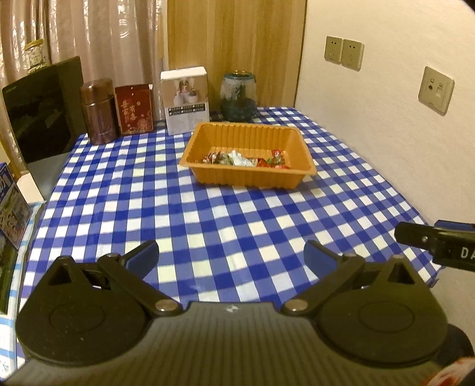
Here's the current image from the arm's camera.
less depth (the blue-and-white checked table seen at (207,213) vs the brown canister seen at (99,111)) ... blue-and-white checked table
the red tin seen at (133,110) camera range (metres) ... 0.602
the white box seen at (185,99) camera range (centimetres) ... 60.3
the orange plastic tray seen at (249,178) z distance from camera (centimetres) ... 45.7
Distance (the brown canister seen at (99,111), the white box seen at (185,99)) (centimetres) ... 26.8
